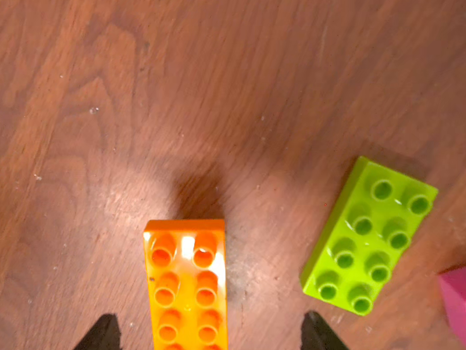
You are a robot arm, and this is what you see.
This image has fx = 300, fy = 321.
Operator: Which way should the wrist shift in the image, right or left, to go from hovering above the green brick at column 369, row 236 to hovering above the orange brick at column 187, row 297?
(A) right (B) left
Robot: (B) left
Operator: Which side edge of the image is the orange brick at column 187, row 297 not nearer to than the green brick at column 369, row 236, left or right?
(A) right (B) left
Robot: (A) right
